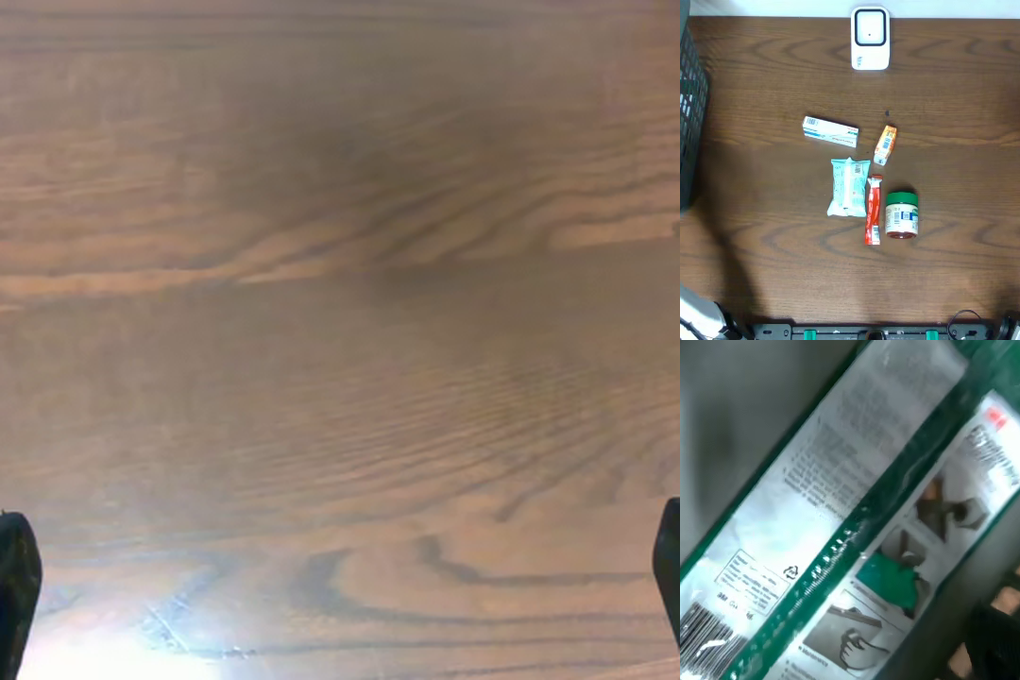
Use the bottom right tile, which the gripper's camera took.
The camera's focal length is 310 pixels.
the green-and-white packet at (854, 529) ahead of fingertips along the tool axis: 8.4 centimeters
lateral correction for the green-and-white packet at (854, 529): right
